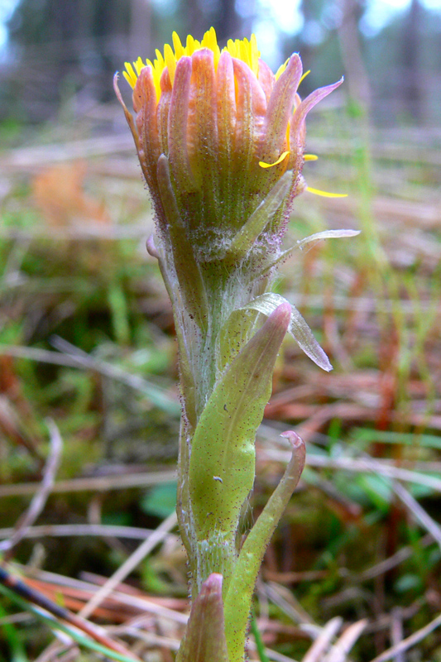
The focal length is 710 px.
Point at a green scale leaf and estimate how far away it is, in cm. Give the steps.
Position in the image: (233, 432)
Edge pixels: (200, 539), (278, 306)
Span in pixels = √((278 - 200)² + (539 - 306)²) = 246 px
True span ≈ 1.8 cm
Depth = focal length · true span / span in pixels = 710 · 1.8 / 246 = 5.2 cm
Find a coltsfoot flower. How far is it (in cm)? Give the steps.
Position in the image: (219, 137)
Edge pixels: (204, 35), (227, 251)
Span in pixels = √((227 - 204)² + (251 - 35)²) = 217 px
True span ≈ 1.6 cm
Depth = focal length · true span / span in pixels = 710 · 1.6 / 217 = 5.2 cm
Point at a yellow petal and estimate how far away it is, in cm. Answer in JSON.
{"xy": [326, 193], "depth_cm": 5.4}
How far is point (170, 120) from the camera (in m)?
0.049
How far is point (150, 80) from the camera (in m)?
0.051
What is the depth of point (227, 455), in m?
0.051
